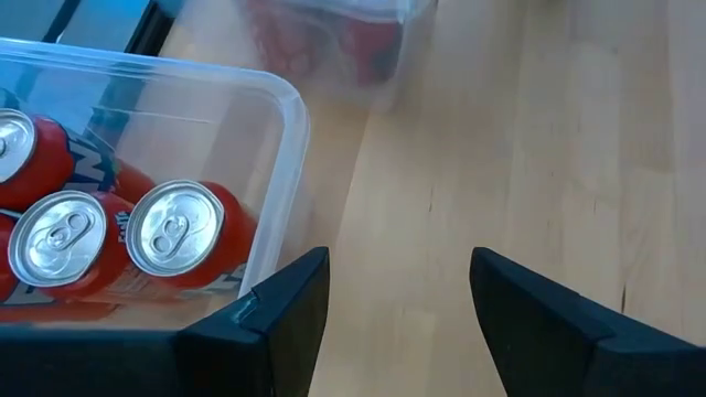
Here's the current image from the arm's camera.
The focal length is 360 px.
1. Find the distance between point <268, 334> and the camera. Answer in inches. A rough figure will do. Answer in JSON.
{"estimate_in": 2}
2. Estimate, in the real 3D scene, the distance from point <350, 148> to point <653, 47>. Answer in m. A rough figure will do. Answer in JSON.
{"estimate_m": 0.32}
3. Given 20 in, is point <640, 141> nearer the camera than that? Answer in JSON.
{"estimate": true}
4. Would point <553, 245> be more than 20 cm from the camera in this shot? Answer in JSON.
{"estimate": true}
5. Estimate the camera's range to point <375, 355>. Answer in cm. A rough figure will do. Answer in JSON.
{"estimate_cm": 28}
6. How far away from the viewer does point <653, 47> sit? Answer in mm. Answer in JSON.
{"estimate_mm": 352}
